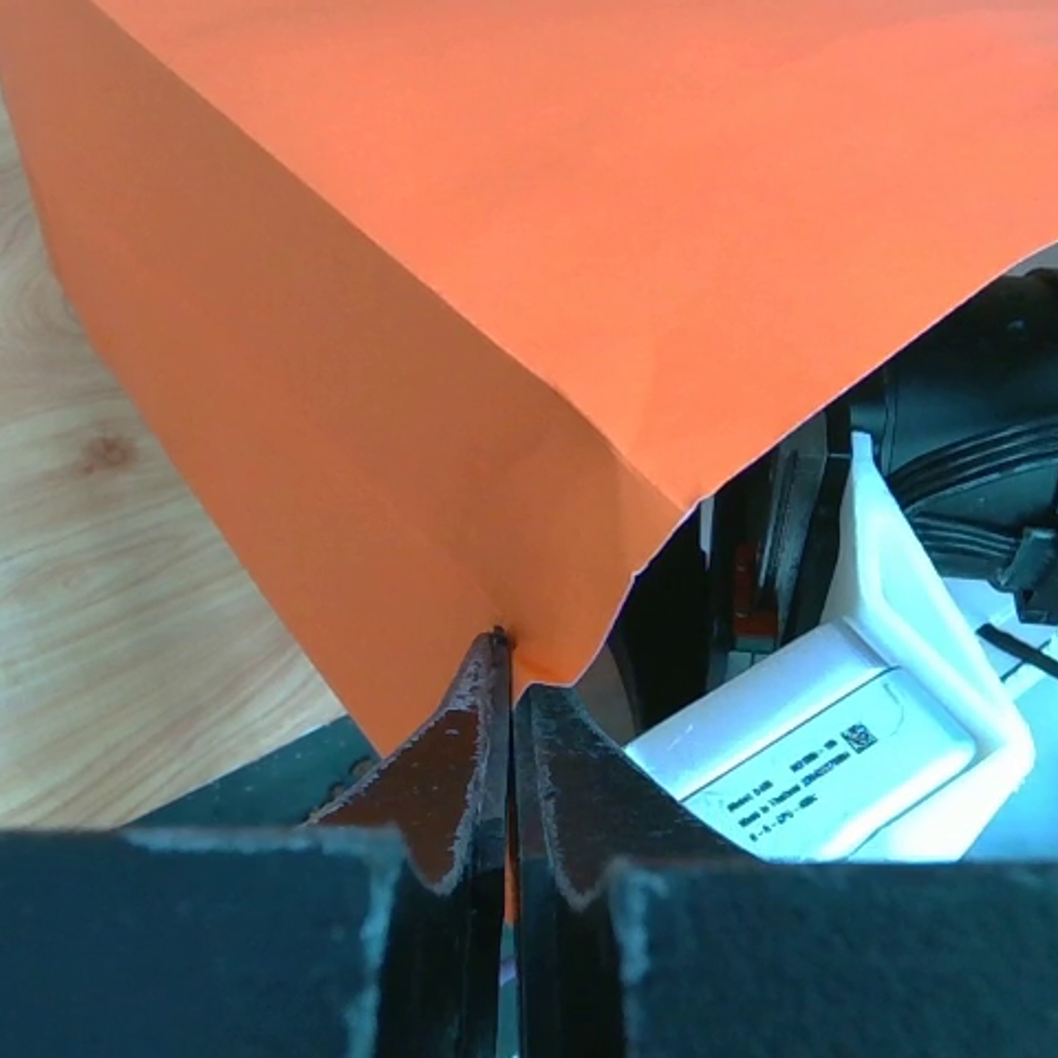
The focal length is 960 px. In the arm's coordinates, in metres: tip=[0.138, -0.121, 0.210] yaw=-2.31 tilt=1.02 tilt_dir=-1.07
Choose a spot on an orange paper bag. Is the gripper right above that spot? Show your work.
Orange paper bag: pixel (488, 252)
Going straight down, the gripper lands at: (238, 609)
Error right in the image ≈ -0.015 m (measured in the arm's xy plane; from this camera angle, the point appears right of the landing spot)
Error up in the image ≈ 0.054 m
Image right, in the arm's axes = (cos(yaw), sin(yaw)) = (cos(-2.31), sin(-2.31)) = (-0.674, -0.739)
Image up, in the arm's axes = (-sin(yaw), cos(yaw)) = (0.739, -0.674)
Move = error right × image right + error up × image up = -0.015 × (-0.674, -0.739) + 0.054 × (0.739, -0.674) = (0.050, -0.025) m
Goal = tip + move = (0.138, -0.121) + (0.050, -0.025) = (0.188, -0.146) m
Distance to move = √(0.050² + (-0.025)²) = 0.056 m
Lined up (within 0.02 m)? 0.056 ≥ 0.02, so no
